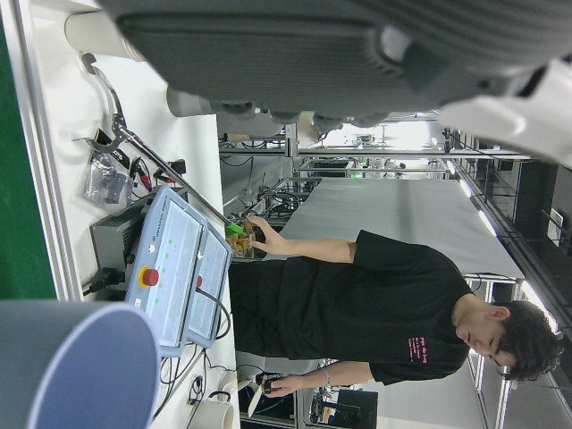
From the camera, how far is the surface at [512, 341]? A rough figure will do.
About 1063mm
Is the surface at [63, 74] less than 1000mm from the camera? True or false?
True
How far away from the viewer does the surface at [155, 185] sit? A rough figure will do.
About 885mm
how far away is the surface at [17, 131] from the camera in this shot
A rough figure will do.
About 276mm
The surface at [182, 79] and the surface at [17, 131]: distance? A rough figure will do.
About 234mm
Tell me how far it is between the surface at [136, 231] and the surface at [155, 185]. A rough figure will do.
About 160mm
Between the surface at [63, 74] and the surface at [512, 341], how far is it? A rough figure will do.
About 1158mm
